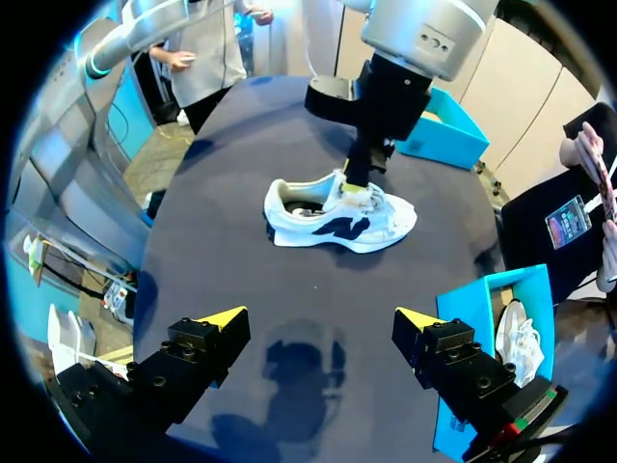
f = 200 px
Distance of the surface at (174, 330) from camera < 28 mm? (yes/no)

No

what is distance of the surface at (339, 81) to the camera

Its depth is about 17 cm.

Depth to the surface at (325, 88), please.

The depth is 16 cm.

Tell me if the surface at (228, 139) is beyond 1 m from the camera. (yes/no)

No

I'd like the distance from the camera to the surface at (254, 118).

That's 56 cm.

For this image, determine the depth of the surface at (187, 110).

70 cm from the camera.

